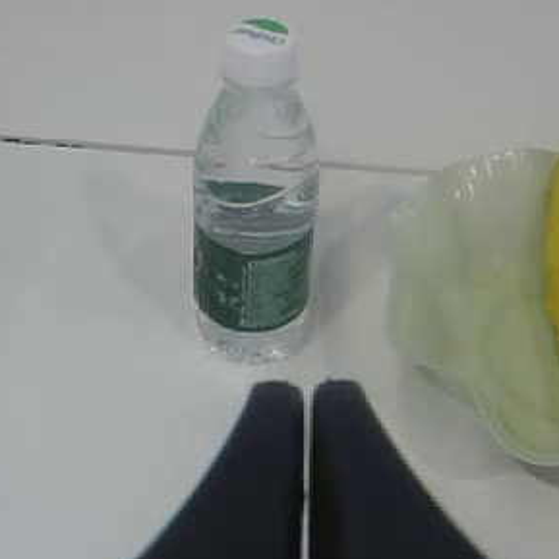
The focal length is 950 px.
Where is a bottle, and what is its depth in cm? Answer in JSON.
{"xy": [256, 223], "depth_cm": 41.7}
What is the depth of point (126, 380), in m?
0.467
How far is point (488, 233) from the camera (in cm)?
52.9
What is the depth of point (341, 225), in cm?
56.5
